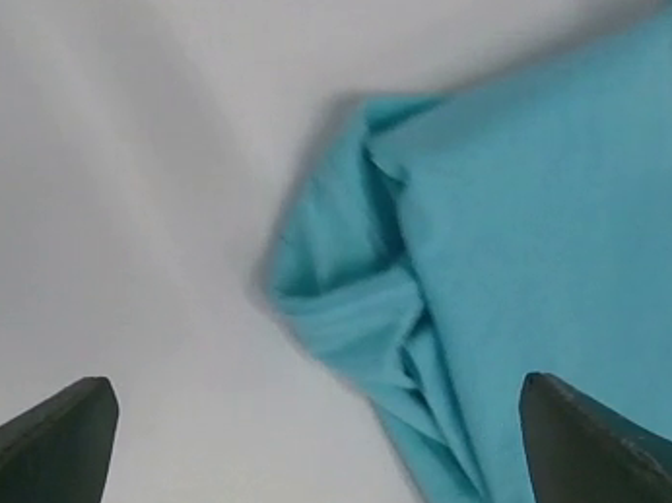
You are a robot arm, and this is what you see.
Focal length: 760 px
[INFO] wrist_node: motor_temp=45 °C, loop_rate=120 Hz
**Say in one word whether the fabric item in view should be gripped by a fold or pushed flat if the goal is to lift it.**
Gripped

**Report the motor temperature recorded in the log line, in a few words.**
45 °C

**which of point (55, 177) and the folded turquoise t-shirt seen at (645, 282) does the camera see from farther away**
the folded turquoise t-shirt seen at (645, 282)

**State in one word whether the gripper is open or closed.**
Open

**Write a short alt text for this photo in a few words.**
Crumpled turquoise fabric on a pale surface

